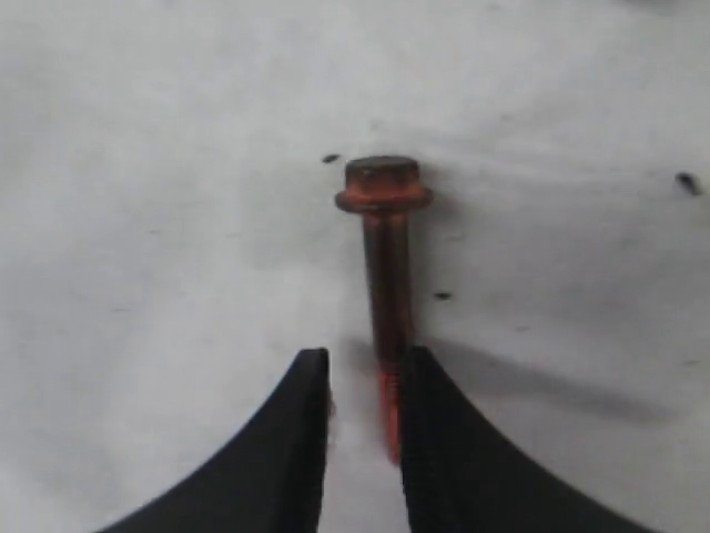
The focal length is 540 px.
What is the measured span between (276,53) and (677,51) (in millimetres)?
87

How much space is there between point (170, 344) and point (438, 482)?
0.107 m

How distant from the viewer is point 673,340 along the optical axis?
12.4 cm

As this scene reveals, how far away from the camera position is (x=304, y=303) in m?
0.144

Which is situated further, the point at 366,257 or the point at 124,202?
the point at 124,202

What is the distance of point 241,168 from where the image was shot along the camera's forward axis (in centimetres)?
13.9

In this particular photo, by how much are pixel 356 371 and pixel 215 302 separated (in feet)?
0.142

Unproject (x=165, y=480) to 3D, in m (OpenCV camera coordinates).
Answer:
(-0.059, 0.073, 0.170)

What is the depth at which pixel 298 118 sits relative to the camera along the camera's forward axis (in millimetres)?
133

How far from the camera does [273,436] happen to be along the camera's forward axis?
0.256ft

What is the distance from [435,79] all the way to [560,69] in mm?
27

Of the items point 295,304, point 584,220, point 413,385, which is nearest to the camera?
point 413,385

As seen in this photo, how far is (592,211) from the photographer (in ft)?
0.400

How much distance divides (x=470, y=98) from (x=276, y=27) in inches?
1.91

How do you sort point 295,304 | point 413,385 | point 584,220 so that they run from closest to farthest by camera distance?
1. point 413,385
2. point 584,220
3. point 295,304

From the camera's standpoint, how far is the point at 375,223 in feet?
0.397

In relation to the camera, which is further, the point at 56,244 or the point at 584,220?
the point at 56,244

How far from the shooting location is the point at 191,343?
15.6cm

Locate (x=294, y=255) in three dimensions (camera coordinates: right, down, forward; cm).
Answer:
(-1.6, 0.3, 14.2)

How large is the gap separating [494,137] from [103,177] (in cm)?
10.4

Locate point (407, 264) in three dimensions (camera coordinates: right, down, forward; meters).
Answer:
(0.012, 0.005, 0.126)

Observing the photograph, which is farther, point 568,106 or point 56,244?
point 56,244

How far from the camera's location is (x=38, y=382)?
0.174m
